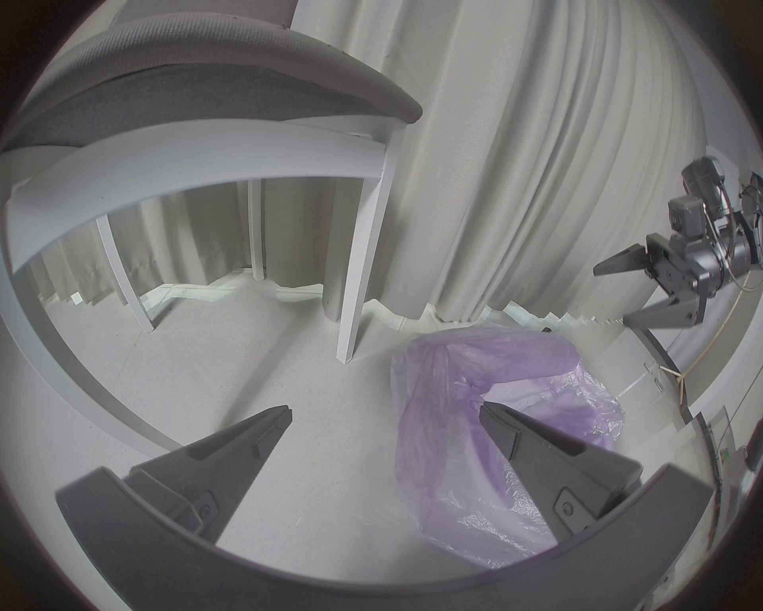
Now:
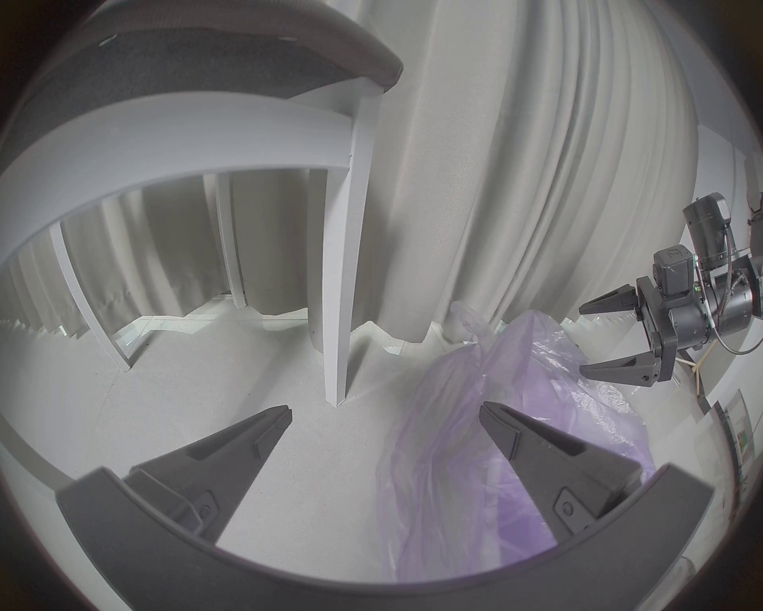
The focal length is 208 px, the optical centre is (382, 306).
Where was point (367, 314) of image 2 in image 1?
[372, 293]
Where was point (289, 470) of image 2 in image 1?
[304, 413]
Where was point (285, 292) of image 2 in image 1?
[303, 268]
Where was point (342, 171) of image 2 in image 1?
[374, 180]
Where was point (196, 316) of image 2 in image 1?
[218, 286]
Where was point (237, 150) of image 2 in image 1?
[324, 166]
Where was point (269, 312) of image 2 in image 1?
[286, 284]
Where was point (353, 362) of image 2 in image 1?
[359, 333]
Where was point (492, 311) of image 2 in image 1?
[479, 296]
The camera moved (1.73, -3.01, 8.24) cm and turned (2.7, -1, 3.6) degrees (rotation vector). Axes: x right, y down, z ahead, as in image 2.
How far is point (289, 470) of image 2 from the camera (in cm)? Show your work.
Match in image 1: (304, 413)
Lens distortion: too large to triangulate
Depth ≈ 24.4 cm
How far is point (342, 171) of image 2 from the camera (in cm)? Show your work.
Match in image 1: (374, 180)
Lens distortion: too large to triangulate
Depth ≈ 14.0 cm
